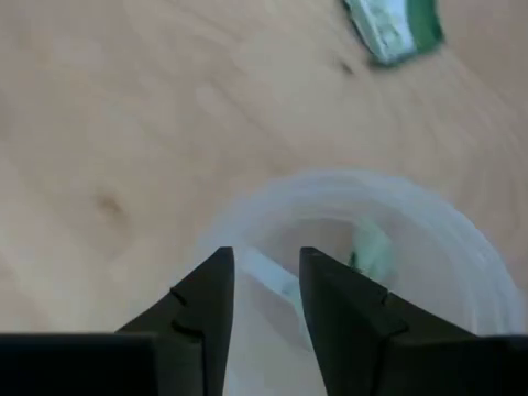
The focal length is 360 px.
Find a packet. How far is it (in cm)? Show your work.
Pixel: (371, 250)
Edges: (353, 246), (391, 253)
Apparent size = √((391 - 353)² + (253 - 246)²) = 39 px
Actual size ≈ 1.7 cm
Distance from the camera = focal length × actual size / apparent size = 360 × 1.7 / 39 = 15.7 cm
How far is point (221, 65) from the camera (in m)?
0.169
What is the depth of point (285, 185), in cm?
16.6
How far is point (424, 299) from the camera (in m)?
0.157
